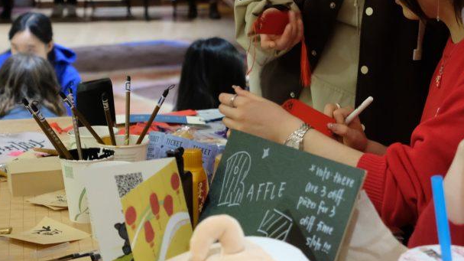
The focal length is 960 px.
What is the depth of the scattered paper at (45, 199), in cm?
187.6
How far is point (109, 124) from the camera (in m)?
1.794
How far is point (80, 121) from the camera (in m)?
1.846
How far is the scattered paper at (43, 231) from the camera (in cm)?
167.9
